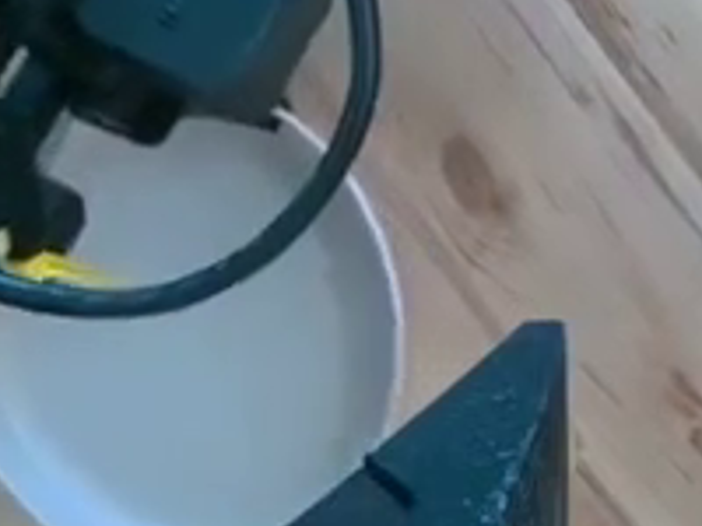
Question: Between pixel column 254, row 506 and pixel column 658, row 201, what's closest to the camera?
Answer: Pixel column 658, row 201

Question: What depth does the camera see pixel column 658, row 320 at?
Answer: 389 millimetres

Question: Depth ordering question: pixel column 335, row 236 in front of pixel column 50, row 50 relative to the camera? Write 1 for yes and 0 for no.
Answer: 0

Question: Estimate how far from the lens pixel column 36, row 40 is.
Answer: 311 millimetres

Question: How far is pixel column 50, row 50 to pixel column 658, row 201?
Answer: 197 millimetres

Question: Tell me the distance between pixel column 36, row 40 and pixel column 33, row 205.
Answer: 47 millimetres

